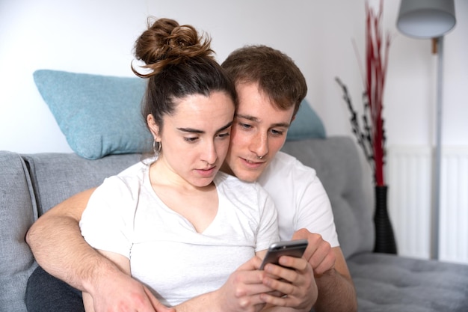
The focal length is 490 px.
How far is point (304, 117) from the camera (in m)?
2.36
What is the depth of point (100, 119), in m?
1.49
